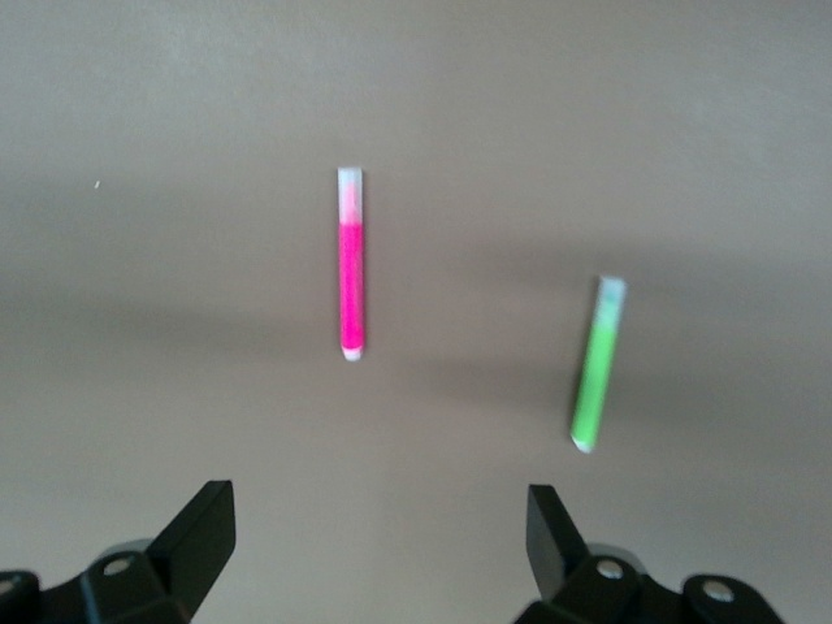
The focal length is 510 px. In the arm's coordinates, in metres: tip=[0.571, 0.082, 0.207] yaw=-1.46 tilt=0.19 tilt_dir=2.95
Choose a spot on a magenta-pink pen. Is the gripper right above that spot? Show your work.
Magenta-pink pen: pixel (351, 220)
Spot straight below the gripper: (417, 311)
Offset right in the picture ≈ -0.043 m
Offset up in the picture ≈ 0.067 m
Picture right, in the arm's axes = (cos(yaw), sin(yaw)) = (cos(-1.46), sin(-1.46)) = (0.111, -0.994)
Picture up, in the arm's axes = (-sin(yaw), cos(yaw)) = (0.994, 0.111)
Move = offset right × picture right + offset up × picture up = -0.043 × (0.111, -0.994) + 0.067 × (0.994, 0.111) = (0.062, 0.050) m
New position = tip + move = (0.571, 0.082) + (0.062, 0.050) = (0.633, 0.132) m
Length of the move = √(0.062² + 0.050²) = 0.080 m
Lined up (within 0.02 m)? 0.080 ≥ 0.02, so no
